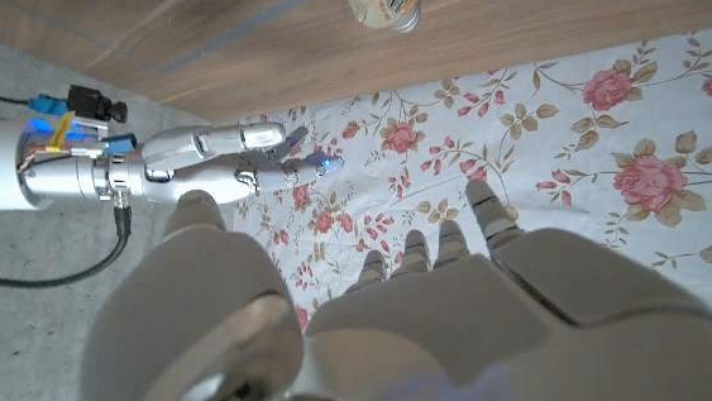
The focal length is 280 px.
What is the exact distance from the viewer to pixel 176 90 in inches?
26.17

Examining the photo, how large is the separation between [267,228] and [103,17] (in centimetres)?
51.8

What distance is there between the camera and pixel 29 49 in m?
0.523

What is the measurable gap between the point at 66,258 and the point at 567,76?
1039mm

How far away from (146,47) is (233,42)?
0.184 meters

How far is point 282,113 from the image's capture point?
769mm

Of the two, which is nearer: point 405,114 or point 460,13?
point 460,13

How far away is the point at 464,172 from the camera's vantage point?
0.488 m

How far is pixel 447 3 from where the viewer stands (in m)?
0.341

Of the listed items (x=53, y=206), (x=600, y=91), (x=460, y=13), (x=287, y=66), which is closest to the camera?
(x=460, y=13)

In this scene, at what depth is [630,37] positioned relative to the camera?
379 mm

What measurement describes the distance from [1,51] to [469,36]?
89.6 cm

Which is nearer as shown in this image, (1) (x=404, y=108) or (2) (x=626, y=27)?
(2) (x=626, y=27)

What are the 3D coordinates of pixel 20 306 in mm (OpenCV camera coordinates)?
(-730, 213, 548)

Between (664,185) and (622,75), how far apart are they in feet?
0.444

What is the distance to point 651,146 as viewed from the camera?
1.222 feet

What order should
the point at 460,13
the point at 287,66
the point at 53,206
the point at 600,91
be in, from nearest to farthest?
the point at 460,13
the point at 600,91
the point at 287,66
the point at 53,206

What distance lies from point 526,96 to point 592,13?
116mm

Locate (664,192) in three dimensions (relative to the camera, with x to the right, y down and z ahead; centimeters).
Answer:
(35.6, -0.8, 36.3)

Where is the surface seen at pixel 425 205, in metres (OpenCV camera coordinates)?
(0.123, 0.008, 0.522)

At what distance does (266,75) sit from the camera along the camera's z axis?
0.549m

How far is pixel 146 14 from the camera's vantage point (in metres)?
0.394

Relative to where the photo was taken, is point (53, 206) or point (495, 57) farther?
point (53, 206)
